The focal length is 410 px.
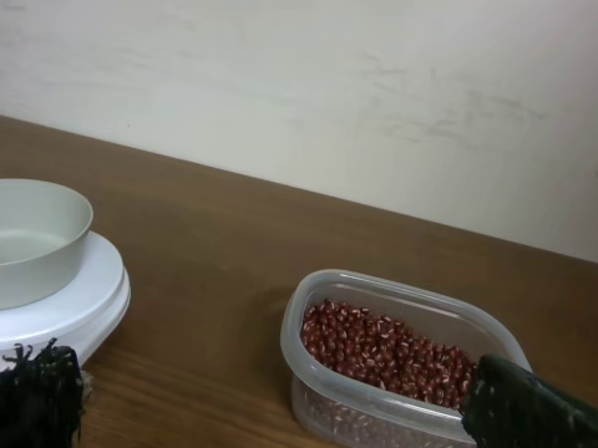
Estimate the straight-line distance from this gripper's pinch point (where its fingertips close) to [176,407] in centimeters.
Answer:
21.2

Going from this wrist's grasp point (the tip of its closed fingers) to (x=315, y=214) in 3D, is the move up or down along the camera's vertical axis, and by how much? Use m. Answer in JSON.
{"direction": "up", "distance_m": 0.048}

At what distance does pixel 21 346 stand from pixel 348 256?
337mm

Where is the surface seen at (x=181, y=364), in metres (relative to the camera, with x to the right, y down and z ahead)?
(-0.089, 0.106, 0.301)

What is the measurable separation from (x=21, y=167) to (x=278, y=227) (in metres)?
0.348

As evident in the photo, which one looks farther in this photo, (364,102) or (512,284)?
(364,102)

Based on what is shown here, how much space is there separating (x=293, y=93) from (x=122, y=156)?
275 millimetres

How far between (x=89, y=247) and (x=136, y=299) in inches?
2.38

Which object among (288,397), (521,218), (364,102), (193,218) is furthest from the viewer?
(521,218)

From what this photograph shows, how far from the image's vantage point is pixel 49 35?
0.586 m

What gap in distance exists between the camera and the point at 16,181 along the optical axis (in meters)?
0.313

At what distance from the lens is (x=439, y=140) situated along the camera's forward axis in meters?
0.574

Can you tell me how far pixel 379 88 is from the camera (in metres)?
0.554

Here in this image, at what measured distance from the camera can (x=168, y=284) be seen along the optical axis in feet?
1.232

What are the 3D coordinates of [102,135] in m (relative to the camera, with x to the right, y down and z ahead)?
(-0.321, -0.146, 0.644)

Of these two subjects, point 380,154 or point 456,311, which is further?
point 380,154

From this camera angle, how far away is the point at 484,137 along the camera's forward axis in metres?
0.564

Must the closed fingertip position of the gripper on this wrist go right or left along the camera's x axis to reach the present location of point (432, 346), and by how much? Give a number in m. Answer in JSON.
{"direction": "right", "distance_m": 0.106}

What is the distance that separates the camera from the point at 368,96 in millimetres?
560

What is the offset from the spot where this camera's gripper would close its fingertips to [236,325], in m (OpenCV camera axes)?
(-0.050, 0.053, 0.254)

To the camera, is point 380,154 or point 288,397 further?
point 380,154

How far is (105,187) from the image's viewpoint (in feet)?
1.684

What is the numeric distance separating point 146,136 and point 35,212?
339 millimetres

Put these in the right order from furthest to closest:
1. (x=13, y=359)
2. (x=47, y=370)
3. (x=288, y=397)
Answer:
(x=288, y=397)
(x=13, y=359)
(x=47, y=370)

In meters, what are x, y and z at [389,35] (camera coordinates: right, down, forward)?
(0.116, -0.243, 0.524)

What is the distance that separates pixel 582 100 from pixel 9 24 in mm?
813

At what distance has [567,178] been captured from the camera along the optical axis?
573 millimetres
